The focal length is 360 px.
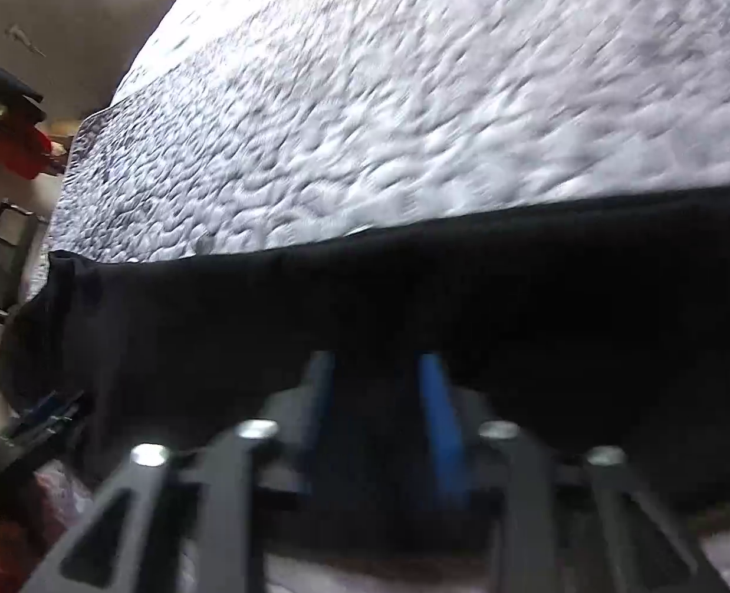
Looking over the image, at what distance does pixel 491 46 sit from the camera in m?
0.166

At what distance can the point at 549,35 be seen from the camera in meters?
0.149

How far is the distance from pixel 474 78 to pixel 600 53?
2.97 inches

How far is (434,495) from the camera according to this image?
120 millimetres

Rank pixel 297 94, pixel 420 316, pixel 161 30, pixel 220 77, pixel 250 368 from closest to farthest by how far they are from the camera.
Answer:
pixel 420 316
pixel 250 368
pixel 297 94
pixel 220 77
pixel 161 30

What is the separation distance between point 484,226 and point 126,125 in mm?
617

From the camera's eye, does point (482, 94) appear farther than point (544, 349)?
Yes

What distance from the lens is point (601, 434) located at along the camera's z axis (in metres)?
0.100

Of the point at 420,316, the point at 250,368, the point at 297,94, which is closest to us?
the point at 420,316

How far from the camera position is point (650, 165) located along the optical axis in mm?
110

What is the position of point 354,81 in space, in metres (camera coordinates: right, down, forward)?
(-0.008, -0.141, 0.209)

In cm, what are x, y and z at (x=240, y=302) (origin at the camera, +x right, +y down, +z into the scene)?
(-6.3, 0.4, 17.6)

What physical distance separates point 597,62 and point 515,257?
0.411ft

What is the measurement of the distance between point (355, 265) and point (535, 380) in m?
0.086

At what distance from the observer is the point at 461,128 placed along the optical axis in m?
0.160

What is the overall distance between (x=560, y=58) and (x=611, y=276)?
0.126m

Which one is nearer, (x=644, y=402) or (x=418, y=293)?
(x=644, y=402)

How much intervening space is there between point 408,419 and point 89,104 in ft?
9.564

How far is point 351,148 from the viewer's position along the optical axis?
19.0 centimetres

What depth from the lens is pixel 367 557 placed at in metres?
0.124

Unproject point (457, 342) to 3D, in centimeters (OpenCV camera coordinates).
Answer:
(3.5, 1.7, 13.2)

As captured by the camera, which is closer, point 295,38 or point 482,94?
point 482,94

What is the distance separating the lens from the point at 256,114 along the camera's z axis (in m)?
0.252
